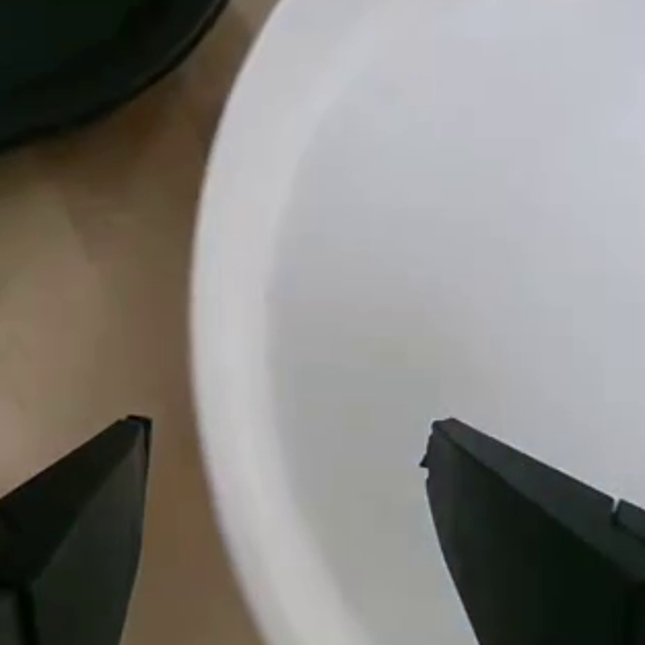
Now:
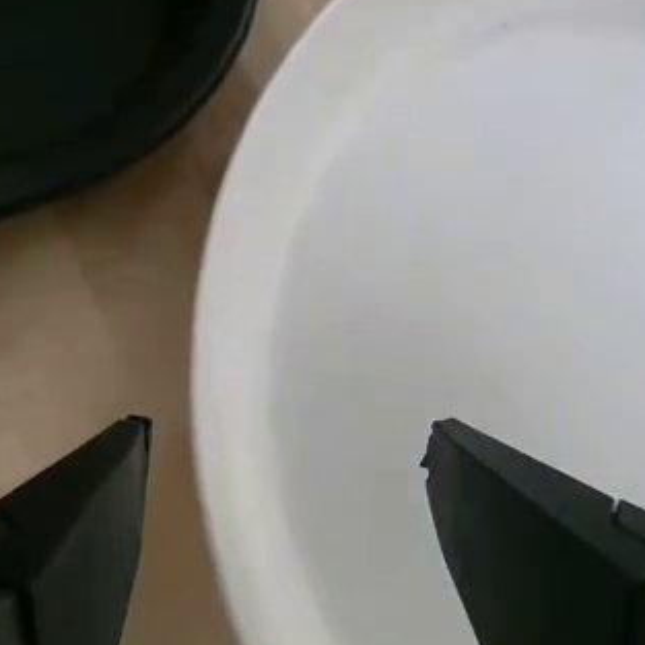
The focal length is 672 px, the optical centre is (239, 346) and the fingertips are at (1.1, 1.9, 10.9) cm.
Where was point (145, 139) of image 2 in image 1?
[125, 86]
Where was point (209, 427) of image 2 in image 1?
[211, 408]
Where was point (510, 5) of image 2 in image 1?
out of view
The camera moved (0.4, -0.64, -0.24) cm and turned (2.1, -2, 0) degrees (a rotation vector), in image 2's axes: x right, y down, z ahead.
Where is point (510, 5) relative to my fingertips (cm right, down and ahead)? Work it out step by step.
In image 1: out of view, so can't triangulate
Depth ~ 19.3 cm
Right of the camera ~ 7.9 cm
Down from the camera ~ -9.9 cm
Offset = (right, down, depth) - fingertips = (7.9, -9.9, 19.3) - (1.1, 1.9, 10.9) = (6.8, -11.8, 8.4) cm
Is that point where the fingertips would close? no
